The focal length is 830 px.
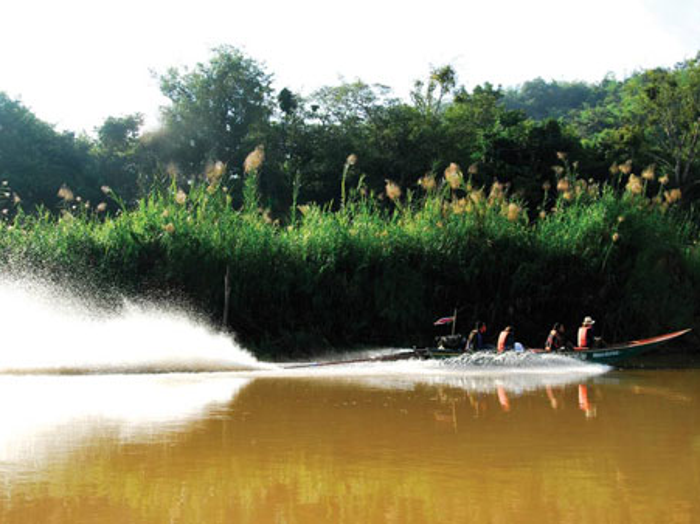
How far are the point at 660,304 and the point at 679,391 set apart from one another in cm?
653

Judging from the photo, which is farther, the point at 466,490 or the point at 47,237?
the point at 47,237

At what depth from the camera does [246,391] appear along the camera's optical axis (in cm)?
1186

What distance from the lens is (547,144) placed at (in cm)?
3576

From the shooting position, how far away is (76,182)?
49234 mm

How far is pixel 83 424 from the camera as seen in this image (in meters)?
9.12

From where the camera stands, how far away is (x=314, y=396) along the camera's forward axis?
37.5 ft

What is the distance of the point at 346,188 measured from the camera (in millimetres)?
43844

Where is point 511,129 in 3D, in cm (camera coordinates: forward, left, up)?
(3648, -711, 584)

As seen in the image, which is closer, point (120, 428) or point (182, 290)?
point (120, 428)

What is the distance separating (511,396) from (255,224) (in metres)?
7.24

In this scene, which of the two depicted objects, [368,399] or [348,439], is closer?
[348,439]

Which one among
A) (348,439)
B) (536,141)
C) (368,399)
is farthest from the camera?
(536,141)

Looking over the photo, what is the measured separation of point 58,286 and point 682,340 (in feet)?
46.6

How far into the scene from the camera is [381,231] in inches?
698

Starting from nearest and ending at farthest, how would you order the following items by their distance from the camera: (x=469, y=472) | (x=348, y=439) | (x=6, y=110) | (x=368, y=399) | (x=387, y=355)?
(x=469, y=472)
(x=348, y=439)
(x=368, y=399)
(x=387, y=355)
(x=6, y=110)

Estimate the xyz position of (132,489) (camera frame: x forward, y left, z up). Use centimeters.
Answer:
(647, 169, -177)

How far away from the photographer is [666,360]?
18168 millimetres

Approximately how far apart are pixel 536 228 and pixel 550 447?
1135 cm

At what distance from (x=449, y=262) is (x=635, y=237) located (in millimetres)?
4496

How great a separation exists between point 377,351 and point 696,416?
743cm

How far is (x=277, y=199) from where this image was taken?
45.5 meters

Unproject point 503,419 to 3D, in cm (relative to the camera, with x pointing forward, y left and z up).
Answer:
(975, -181, -185)
